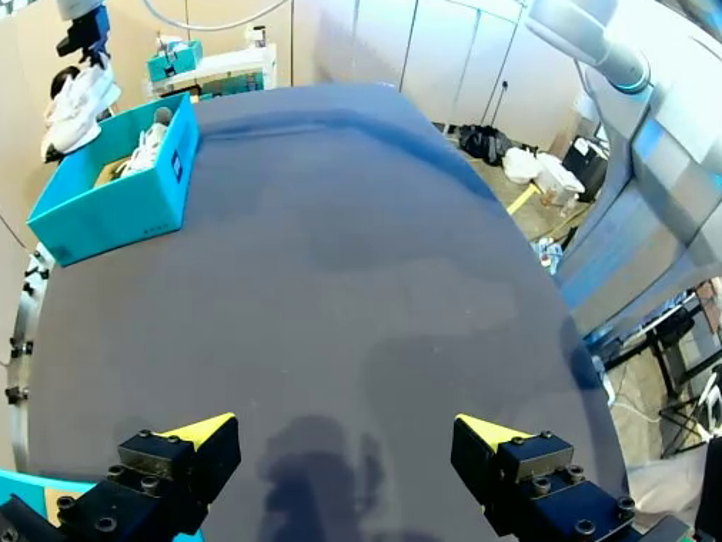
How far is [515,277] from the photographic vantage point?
0.484 meters

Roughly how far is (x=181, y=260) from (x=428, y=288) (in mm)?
390

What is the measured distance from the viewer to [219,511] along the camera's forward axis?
8.97 inches

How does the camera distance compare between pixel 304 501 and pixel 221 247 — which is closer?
pixel 304 501

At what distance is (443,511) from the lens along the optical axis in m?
0.259

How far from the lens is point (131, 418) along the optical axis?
269mm

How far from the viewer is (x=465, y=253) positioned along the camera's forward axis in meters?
0.500

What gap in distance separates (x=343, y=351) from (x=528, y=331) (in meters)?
0.295

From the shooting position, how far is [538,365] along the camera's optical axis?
38.7 centimetres

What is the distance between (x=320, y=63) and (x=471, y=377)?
2291mm

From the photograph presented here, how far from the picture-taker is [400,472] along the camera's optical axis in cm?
28.6

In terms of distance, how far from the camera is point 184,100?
514 mm

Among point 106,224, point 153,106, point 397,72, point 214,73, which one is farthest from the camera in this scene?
point 397,72

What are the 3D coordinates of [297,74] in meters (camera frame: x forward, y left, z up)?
(1.896, 0.451, 1.498)

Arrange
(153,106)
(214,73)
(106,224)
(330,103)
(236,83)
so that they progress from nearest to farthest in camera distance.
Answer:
(106,224) → (153,106) → (330,103) → (214,73) → (236,83)

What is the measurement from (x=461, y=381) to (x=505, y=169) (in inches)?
90.12

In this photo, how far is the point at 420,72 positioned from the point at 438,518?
2.481m

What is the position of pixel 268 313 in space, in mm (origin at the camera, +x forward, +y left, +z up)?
(388, 123, -55)

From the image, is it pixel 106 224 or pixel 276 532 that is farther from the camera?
pixel 106 224

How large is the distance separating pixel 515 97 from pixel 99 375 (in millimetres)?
2943

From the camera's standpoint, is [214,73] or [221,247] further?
[214,73]

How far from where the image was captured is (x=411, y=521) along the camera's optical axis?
250mm

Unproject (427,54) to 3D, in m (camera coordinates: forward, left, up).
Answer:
(1.788, -0.503, 1.625)
